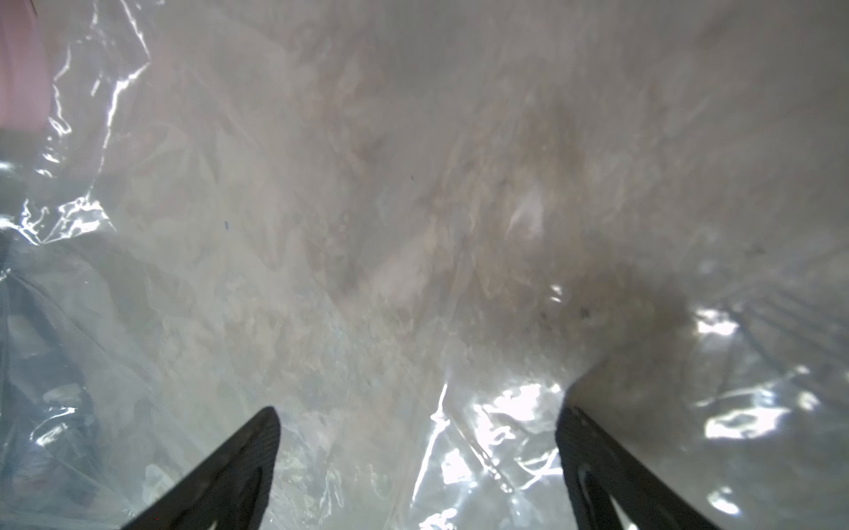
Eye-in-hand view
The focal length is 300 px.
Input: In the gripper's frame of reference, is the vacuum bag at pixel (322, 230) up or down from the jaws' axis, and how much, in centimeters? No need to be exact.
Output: 5 centimeters up
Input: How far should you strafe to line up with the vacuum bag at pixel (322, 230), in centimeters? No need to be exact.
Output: 4 centimeters left
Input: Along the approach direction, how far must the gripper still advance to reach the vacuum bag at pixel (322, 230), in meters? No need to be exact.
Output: 0.05 meters
